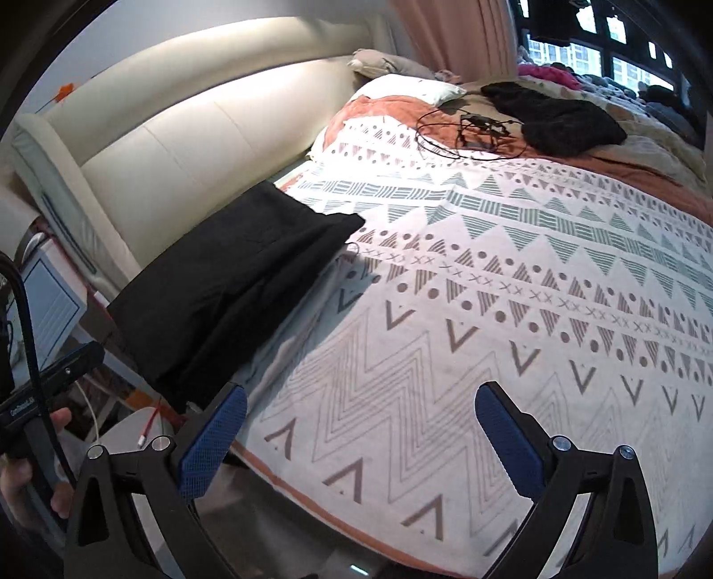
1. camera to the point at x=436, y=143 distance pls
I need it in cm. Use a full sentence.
The point at x=436, y=143 is at a depth of 69.1 centimeters.
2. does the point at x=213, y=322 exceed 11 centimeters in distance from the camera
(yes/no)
yes
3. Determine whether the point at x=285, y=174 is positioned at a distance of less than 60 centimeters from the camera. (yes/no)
no
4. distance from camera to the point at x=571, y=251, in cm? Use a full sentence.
The distance between the lens and the point at x=571, y=251 is 35.8 centimeters.
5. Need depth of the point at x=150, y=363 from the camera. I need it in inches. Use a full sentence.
The point at x=150, y=363 sits 7.7 inches from the camera.
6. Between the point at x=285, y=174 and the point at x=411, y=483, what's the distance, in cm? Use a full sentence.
The actual distance between the point at x=285, y=174 and the point at x=411, y=483 is close to 96.2 centimeters.
